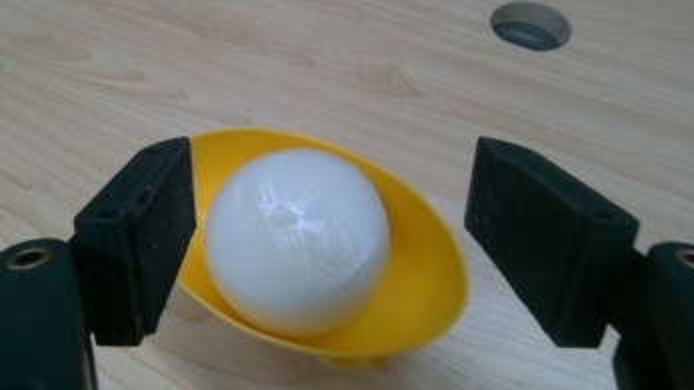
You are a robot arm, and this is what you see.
What's the minimum gripper opening that fits around the white ball at (297, 241)? (in centimeters) Roughly is fine.
Answer:
6 centimeters
I need the actual distance from the white ball at (297, 241) to the yellow bowl at (413, 311), not the on-screen one. (in centimeters) Roughly is fine.
Answer:
5 centimeters
How far is the yellow bowl at (413, 311) from where the picture was taken? (in centimeters) Roughly is fine.
Answer:
15 centimeters
